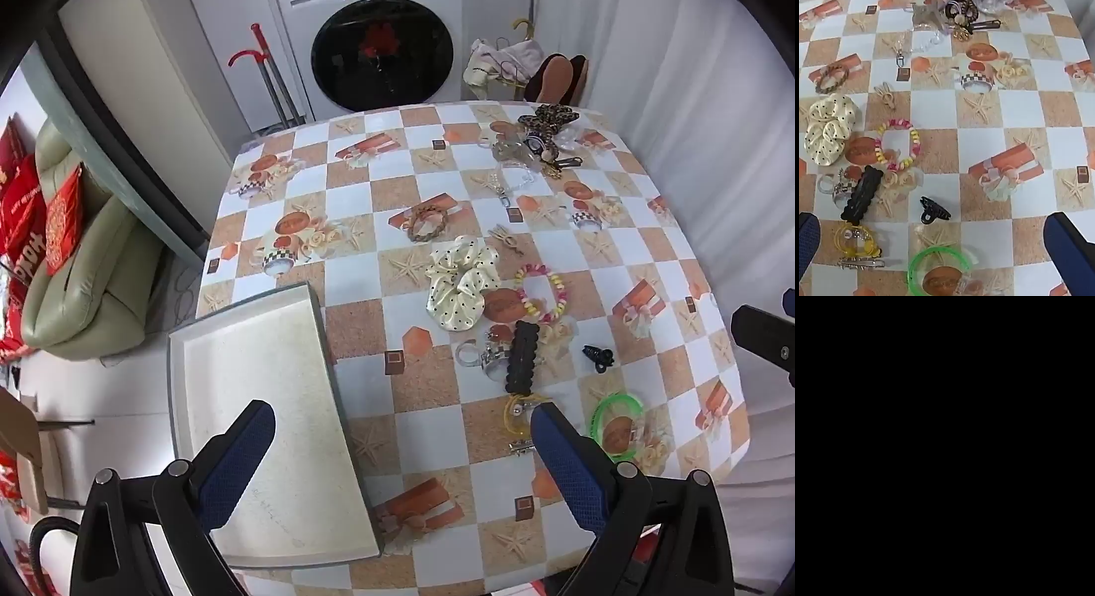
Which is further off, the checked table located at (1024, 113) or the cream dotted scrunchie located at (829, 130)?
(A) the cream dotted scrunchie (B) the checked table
(B) the checked table

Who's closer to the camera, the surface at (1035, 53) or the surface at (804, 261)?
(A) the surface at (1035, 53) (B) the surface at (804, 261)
(B) the surface at (804, 261)

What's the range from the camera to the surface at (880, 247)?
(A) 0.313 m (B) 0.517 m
(A) 0.313 m

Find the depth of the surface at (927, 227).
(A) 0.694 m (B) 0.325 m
(B) 0.325 m

